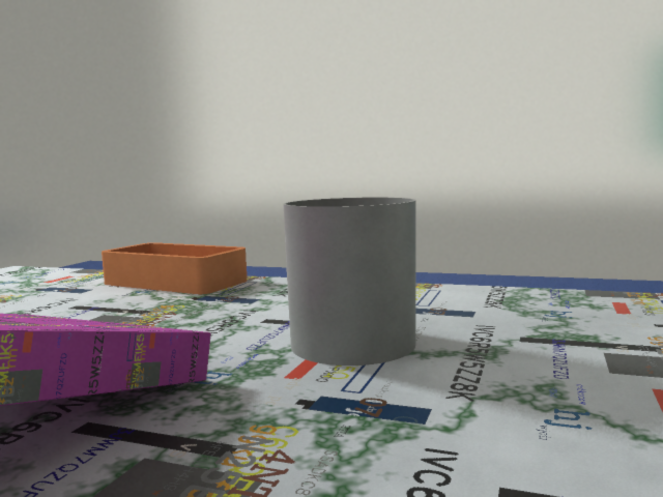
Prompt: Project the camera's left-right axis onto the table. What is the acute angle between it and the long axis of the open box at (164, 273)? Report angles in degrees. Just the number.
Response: 28

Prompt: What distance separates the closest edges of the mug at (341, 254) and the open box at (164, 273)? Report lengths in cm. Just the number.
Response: 15.2

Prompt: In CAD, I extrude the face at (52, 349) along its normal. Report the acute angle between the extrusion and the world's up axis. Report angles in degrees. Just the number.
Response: 90

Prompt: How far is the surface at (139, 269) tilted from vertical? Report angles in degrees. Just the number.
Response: 0

